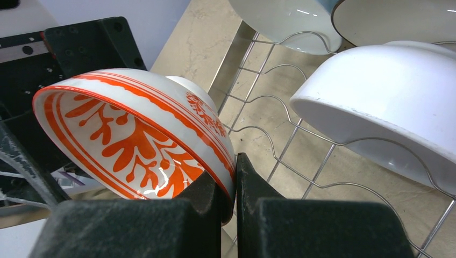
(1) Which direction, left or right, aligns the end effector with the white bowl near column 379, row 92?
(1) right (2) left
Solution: (1)
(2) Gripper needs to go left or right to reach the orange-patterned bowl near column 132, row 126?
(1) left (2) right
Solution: (1)
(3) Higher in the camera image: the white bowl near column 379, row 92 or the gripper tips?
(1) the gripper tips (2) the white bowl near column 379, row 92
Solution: (2)
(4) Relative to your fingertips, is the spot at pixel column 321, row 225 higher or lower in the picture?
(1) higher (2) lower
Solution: (2)
